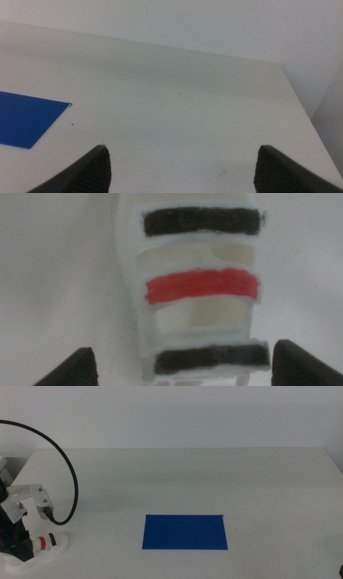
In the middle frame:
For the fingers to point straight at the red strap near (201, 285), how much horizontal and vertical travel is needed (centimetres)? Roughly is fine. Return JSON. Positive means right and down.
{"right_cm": 0, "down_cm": -3}
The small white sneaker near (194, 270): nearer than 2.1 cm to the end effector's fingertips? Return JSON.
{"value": false}
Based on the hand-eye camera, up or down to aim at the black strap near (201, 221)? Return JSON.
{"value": "up"}
